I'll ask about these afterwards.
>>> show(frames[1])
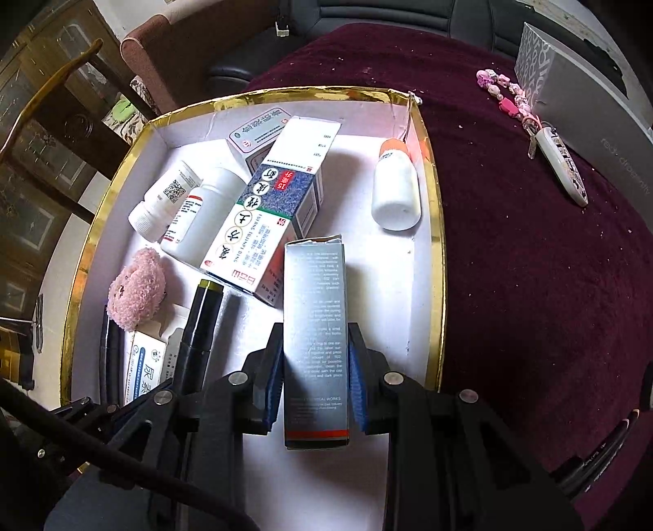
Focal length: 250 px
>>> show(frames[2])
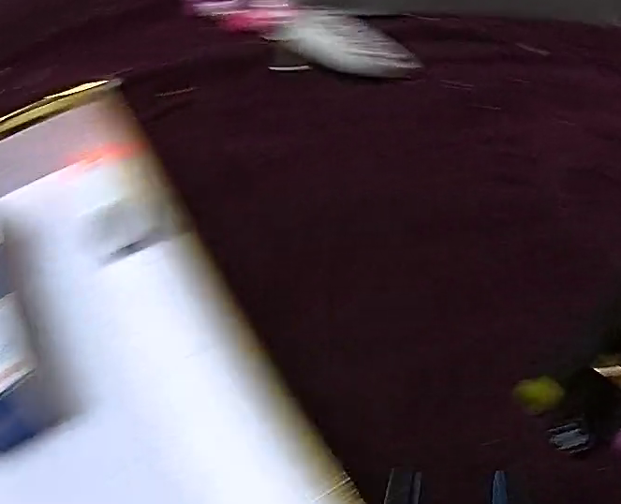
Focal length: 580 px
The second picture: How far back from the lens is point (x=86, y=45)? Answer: It's 40.2 centimeters away.
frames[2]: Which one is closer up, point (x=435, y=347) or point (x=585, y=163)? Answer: Point (x=435, y=347), it seems.
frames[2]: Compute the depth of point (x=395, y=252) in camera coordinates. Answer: Its depth is about 25.7 centimeters.
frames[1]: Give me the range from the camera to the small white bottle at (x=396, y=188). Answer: Estimated at 12.2 centimeters.
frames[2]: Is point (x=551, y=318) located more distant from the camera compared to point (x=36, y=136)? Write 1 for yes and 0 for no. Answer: 0
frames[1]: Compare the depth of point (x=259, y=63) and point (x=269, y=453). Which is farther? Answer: Point (x=259, y=63) is further.
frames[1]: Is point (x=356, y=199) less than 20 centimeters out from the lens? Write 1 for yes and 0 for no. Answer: 1
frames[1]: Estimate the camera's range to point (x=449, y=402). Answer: Roughly 6.8 centimeters.
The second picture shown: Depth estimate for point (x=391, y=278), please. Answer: 24.8 centimeters.
